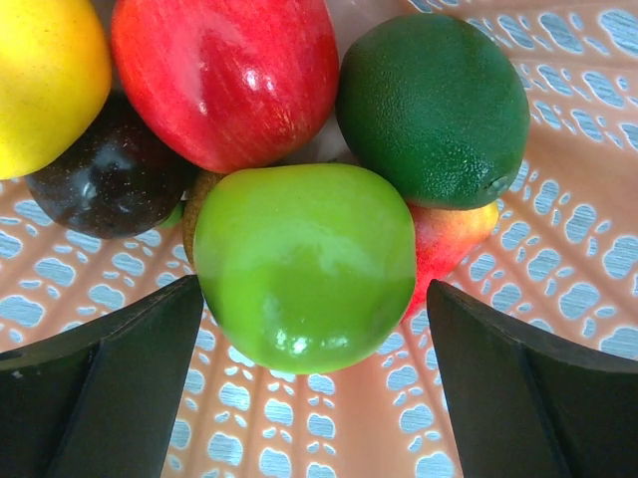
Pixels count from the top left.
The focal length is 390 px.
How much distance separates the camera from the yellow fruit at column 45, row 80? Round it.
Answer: 4 inches
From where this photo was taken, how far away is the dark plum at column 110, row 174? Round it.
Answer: 6 inches
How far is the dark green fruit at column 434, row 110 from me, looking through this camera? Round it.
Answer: 5 inches
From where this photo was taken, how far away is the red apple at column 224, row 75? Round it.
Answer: 5 inches
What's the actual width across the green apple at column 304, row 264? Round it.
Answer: 3 inches
